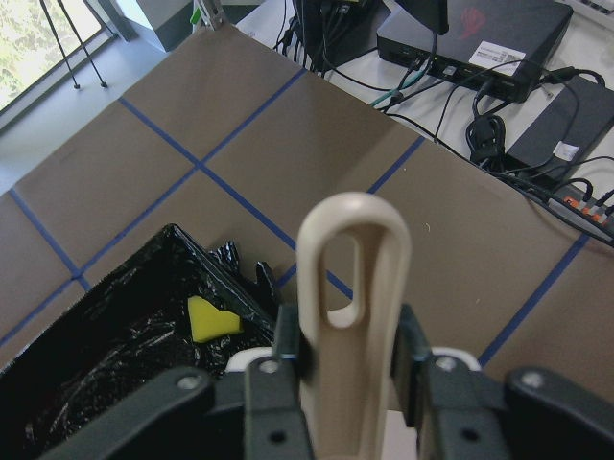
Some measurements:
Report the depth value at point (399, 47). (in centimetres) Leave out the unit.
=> 78.7
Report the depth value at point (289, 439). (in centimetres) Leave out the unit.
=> 8.2
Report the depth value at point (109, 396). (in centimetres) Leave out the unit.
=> 55.9
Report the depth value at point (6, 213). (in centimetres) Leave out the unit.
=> 74.3
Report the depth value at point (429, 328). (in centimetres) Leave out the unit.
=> 50.8
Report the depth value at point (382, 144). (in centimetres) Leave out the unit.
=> 65.8
